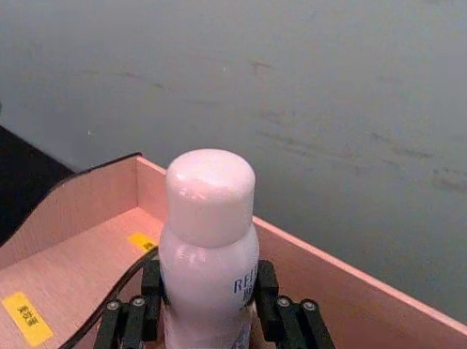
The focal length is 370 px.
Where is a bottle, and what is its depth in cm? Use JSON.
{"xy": [211, 233], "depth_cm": 12.6}
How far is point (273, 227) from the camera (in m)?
0.249
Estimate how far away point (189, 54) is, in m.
0.363
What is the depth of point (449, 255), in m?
0.261
